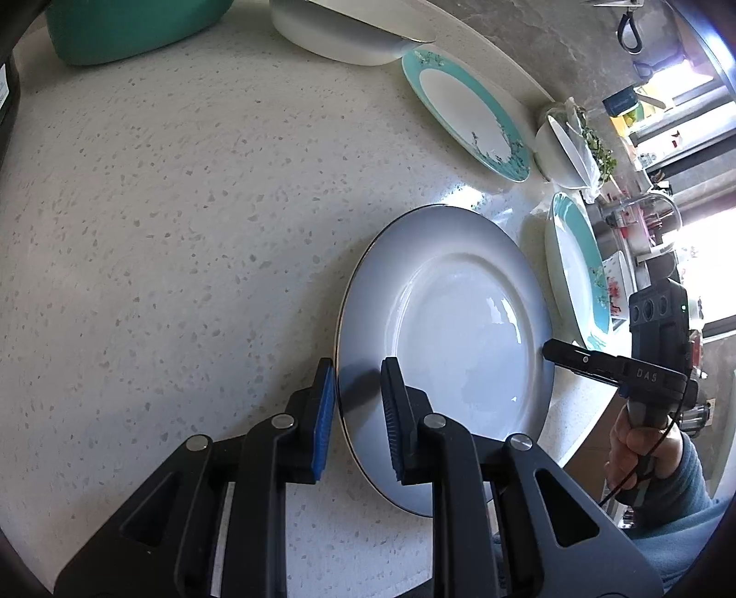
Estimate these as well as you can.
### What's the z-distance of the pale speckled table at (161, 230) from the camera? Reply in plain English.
The depth is 12.2cm.

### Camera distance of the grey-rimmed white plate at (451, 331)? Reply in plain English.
Roughly 18.0cm from the viewpoint.

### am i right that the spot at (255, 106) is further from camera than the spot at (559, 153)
nope

